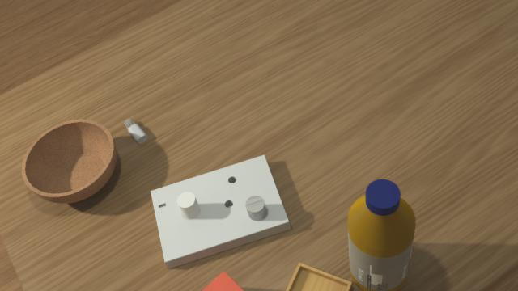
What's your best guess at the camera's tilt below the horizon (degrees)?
53

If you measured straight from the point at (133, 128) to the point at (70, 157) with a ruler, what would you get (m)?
0.092

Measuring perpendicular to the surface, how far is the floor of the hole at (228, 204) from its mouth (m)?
0.013

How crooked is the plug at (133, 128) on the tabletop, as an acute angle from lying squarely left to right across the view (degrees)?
53

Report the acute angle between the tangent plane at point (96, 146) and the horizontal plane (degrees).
44

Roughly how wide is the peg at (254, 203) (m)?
0.022

